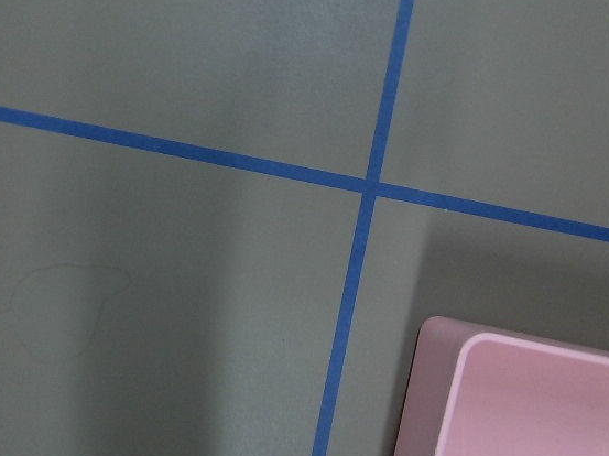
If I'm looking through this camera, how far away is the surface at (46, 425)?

Around 351 millimeters.

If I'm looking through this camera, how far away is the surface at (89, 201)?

Around 350 millimeters.

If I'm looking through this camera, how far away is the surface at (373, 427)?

Around 361 millimeters.

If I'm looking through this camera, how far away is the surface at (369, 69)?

Around 358 millimeters.

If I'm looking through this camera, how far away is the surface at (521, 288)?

Around 364 millimeters.

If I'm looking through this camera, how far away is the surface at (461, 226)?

Around 362 millimeters.

